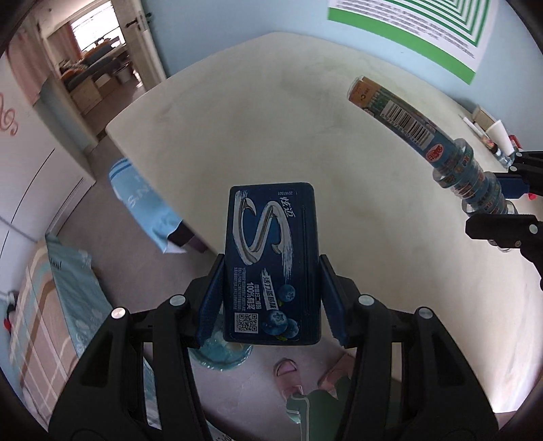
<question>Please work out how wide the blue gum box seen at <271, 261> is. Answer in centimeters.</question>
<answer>4.7 centimeters</answer>
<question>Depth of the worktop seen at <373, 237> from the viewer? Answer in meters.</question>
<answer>0.210 meters</answer>
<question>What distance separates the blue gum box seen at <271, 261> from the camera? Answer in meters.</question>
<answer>0.100 meters</answer>
